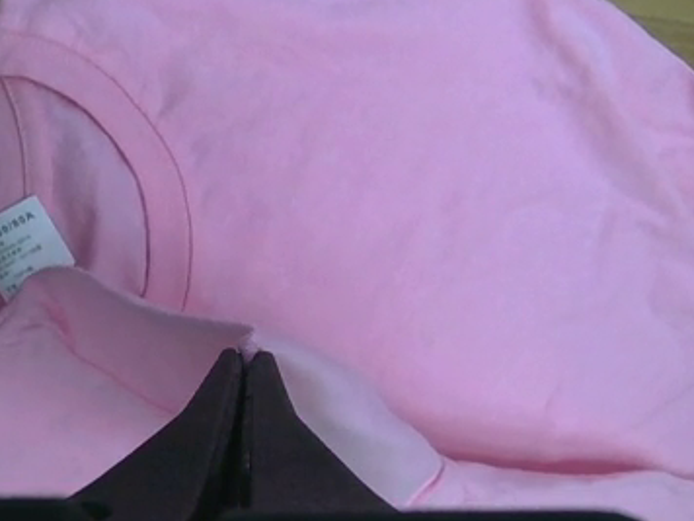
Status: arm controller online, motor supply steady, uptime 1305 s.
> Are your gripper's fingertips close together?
Yes, the two dark fingertips are nearly touching.
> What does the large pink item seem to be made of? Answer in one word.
Fabric
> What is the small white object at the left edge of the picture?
It is a clothing label with printed text on it.
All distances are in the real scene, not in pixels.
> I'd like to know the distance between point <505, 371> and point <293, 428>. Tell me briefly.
About 12.9 in apart.
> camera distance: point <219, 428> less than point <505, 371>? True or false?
True.
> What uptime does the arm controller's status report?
The reported uptime is 1305 s.
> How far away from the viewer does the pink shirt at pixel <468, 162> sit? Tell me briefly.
Approximately 15.1 in.
